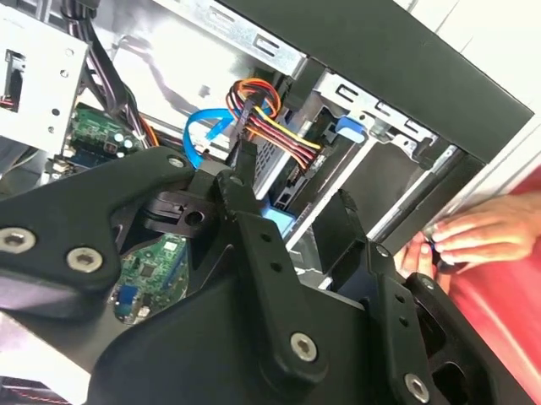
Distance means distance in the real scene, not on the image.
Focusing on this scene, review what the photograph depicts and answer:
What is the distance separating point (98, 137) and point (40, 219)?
0.942 feet

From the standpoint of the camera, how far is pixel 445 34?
0.328 metres

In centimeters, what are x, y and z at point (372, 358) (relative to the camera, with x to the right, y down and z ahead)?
(2.4, 3.7, 7.8)

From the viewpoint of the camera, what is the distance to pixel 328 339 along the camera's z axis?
0.078 meters

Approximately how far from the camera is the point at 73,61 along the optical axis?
0.481ft

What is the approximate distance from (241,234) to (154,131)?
284 millimetres

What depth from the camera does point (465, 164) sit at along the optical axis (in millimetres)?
200

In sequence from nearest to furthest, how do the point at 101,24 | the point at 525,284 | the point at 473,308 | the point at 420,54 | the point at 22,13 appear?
1. the point at 22,13
2. the point at 420,54
3. the point at 101,24
4. the point at 525,284
5. the point at 473,308

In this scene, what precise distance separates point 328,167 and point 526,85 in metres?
0.316

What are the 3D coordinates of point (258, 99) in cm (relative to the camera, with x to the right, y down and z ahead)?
(-0.6, -5.6, 18.7)

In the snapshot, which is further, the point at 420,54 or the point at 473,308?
the point at 473,308

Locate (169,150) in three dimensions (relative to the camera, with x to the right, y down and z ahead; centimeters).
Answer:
(-3.4, -1.7, 11.3)

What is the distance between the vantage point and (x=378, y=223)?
22.9 centimetres

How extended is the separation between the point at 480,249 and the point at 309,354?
458 millimetres

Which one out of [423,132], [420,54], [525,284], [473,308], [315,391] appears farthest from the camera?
[473,308]

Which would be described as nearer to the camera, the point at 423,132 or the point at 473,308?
the point at 423,132

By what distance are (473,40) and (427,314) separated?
339mm

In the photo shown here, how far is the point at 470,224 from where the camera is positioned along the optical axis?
437 millimetres

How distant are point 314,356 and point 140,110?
0.318 m

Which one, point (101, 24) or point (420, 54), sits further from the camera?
point (101, 24)

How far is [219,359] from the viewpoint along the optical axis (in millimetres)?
63

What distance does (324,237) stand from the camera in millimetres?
146

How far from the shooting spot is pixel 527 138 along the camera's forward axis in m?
0.418
